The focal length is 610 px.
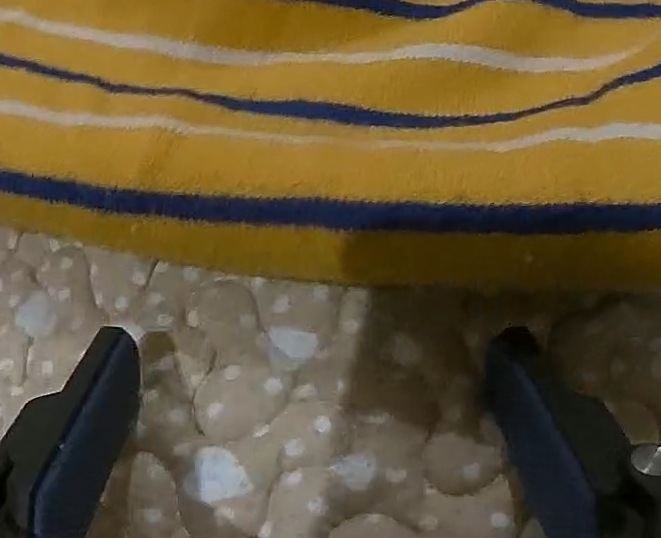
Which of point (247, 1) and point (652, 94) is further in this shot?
point (247, 1)

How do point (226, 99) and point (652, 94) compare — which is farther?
point (226, 99)

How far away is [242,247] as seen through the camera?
0.425 feet

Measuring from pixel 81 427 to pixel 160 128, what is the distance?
0.073 m

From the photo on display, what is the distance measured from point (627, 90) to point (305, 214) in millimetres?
76

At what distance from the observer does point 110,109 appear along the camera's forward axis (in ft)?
0.466

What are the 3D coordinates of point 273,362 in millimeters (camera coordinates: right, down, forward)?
(-12, 20, 130)

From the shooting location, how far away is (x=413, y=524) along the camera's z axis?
0.107 m

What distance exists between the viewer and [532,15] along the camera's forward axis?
147 mm

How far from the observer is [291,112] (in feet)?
0.475

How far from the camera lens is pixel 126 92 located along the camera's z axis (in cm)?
14.9

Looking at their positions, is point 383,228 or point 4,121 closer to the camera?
point 383,228

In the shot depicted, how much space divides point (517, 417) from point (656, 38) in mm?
103

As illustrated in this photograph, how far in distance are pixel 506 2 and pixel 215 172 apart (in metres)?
0.090

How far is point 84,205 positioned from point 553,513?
0.385 feet

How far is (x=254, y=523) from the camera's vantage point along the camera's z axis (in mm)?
111

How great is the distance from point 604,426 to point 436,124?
80 millimetres

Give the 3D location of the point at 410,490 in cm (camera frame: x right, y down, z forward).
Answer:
(1.5, 4.3, 11.1)

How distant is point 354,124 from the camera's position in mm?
141

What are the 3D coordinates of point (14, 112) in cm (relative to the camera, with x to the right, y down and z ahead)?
(-8.5, -4.0, 14.5)

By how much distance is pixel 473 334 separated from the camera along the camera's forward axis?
128mm
